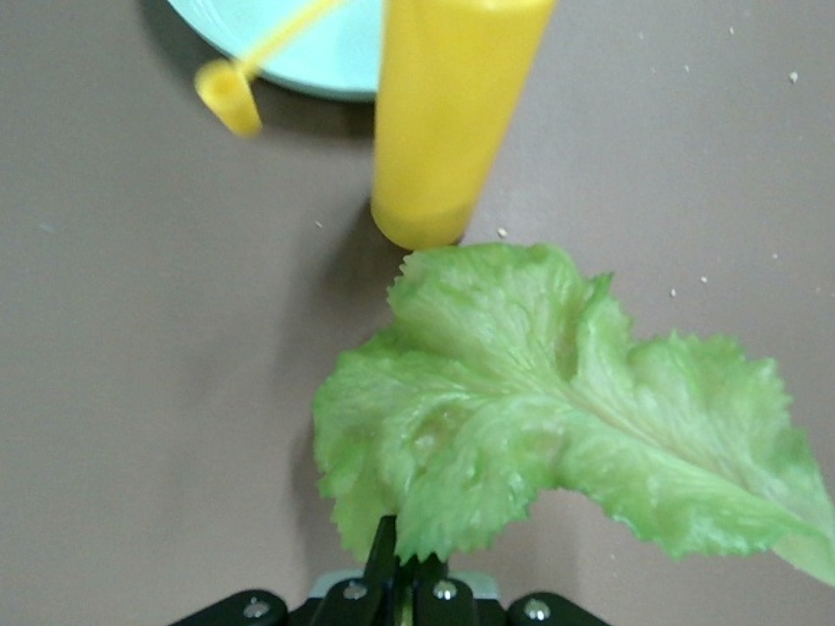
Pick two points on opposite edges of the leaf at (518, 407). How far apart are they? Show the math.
True size ≈ 14.0 cm
Opposite edges: (316, 394), (794, 425)
Size in the image = √((794 − 316)² + (425 − 394)²) = 479 px
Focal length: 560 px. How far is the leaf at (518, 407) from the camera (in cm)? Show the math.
Distance = focal length × true size ÷ size in the image = 560 × 14.0 ÷ 479 = 16.4 cm
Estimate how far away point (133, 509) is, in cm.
21.2
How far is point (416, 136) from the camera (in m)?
0.190
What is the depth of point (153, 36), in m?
0.271
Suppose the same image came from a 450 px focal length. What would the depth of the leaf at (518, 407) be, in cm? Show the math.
Distance = focal length × true size ÷ size in the image = 450 × 14.0 ÷ 479 = 13.2 cm
